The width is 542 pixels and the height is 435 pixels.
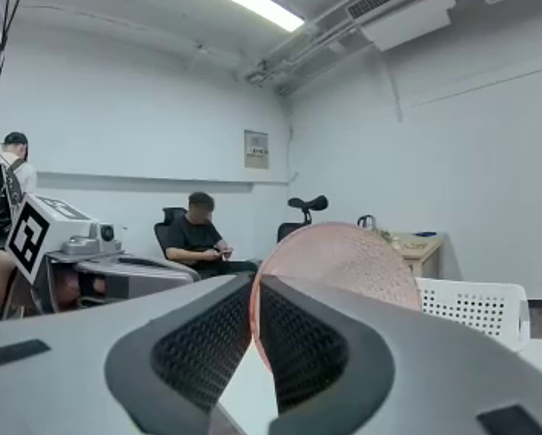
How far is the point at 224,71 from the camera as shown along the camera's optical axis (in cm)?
277.8

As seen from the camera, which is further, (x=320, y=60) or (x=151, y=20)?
(x=320, y=60)

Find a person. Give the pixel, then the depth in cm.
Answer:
(192, 228), 207.0 cm

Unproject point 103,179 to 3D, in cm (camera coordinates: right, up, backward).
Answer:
(-170.7, 31.4, -202.3)

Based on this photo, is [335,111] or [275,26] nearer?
[275,26]

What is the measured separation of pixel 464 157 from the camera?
77.06 inches

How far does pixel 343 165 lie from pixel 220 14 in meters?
2.45

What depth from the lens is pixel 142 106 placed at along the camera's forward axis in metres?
2.14

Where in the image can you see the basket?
(475, 306)

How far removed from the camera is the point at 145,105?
2159mm

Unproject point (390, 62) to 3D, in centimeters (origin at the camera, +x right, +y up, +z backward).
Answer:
(153.8, 182.7, -226.1)

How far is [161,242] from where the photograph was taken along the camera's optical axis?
2046mm

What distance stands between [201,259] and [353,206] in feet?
6.58

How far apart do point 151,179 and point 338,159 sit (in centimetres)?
239.8

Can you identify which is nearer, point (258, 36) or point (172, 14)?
point (172, 14)

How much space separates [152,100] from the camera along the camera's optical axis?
2.21 meters

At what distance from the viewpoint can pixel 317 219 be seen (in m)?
3.44

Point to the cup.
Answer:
(352, 268)

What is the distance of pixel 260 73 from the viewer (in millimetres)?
2791

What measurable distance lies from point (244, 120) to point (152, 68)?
1.44 meters
